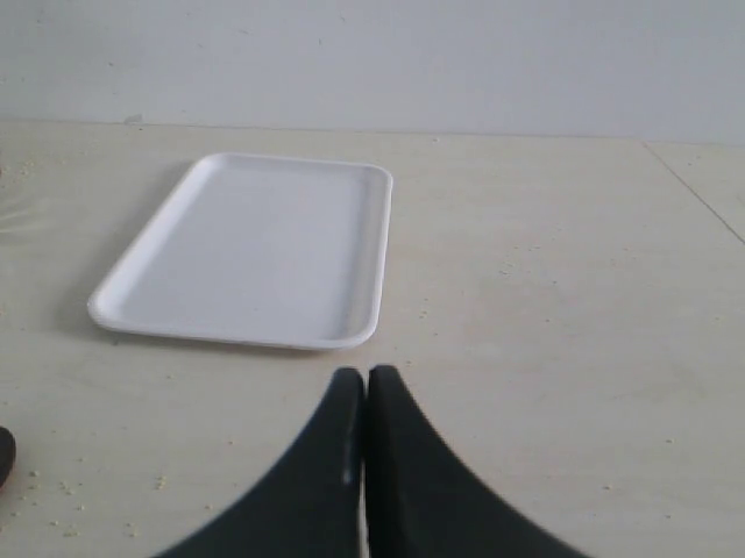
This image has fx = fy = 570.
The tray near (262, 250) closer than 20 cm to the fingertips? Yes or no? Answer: no
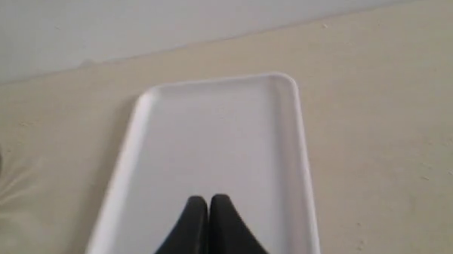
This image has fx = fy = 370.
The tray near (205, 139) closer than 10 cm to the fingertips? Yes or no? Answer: no
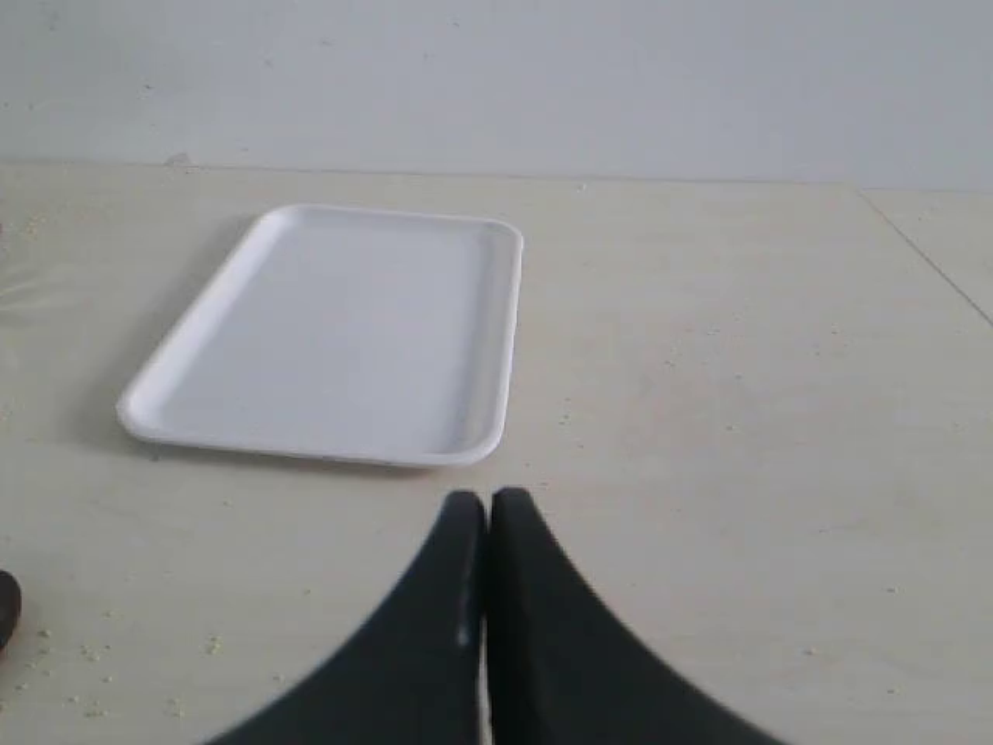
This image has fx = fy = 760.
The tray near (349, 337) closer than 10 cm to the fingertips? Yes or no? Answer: no
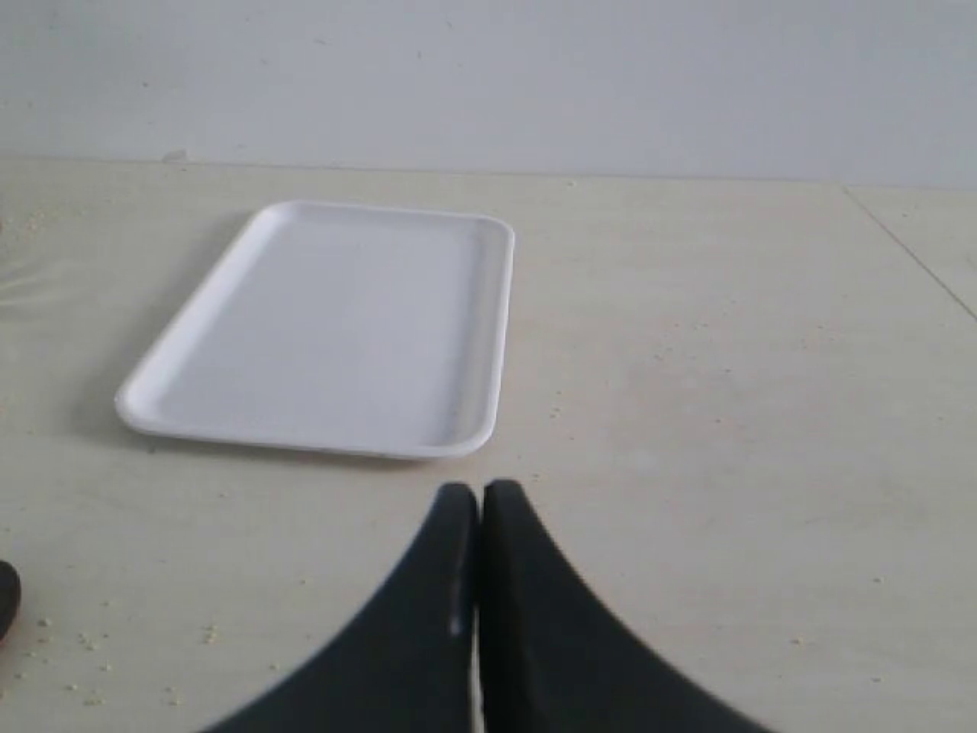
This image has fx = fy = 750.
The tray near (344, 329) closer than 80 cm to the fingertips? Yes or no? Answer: yes
